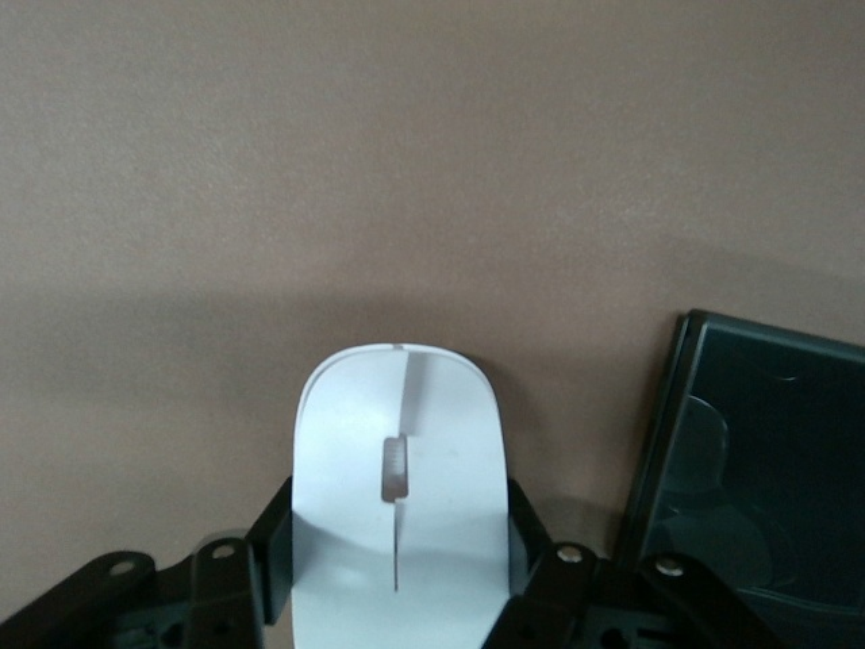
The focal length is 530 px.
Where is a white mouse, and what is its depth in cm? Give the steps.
Pixel: (400, 483)
Edges: (292, 496), (506, 496)
Apparent size = 506 - 292 = 214 px
Actual size ~ 5.2 cm
Depth = focal length * actual size / apparent size = 530 * 5.2 / 214 = 12.9 cm
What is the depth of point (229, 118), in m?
0.145
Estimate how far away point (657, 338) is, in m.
0.143
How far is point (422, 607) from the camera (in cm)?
12.6
